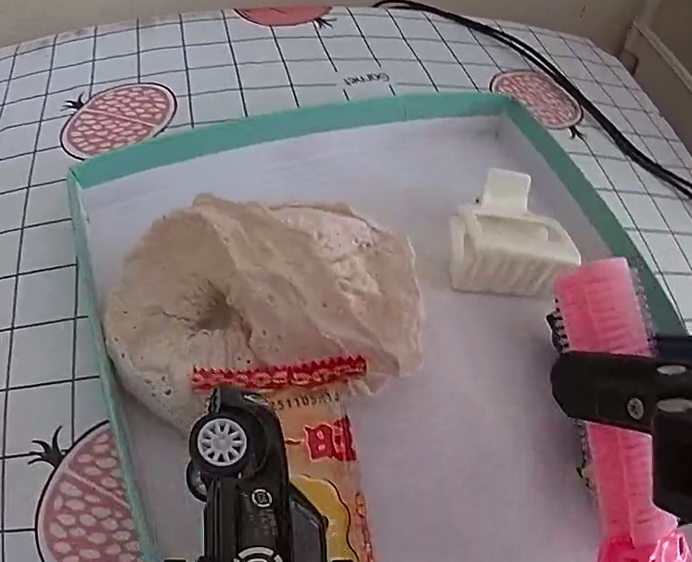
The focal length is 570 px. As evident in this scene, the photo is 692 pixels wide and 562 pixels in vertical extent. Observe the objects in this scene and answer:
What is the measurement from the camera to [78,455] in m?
0.182

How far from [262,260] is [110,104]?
0.183 metres

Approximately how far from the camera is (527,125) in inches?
12.42

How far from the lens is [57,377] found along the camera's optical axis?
0.654 ft

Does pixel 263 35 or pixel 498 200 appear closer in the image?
pixel 498 200

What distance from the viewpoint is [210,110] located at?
0.300 meters

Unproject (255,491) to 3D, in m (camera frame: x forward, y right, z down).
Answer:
(0.104, -0.017, 0.041)

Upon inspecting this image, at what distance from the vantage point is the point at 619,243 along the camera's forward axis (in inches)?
10.63

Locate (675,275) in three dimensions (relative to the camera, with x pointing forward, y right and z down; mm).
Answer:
(294, 195, -15)

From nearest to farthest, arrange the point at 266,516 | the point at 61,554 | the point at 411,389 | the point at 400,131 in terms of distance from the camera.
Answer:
the point at 266,516 < the point at 61,554 < the point at 411,389 < the point at 400,131

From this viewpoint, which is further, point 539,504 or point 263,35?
point 263,35

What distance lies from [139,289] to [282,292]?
0.180ft

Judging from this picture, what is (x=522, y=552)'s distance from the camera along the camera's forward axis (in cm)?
18.1

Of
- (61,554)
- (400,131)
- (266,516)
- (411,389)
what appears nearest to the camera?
(266,516)

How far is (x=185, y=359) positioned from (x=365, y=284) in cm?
6.5

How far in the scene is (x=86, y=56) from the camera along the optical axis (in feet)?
1.089

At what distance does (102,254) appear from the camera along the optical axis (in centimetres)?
23.2

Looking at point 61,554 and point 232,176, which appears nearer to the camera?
point 61,554

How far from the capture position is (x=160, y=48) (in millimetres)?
339

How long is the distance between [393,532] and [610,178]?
268mm

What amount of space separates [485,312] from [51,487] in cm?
19.1

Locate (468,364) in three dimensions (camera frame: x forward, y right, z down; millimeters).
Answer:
(230, 51, 33)
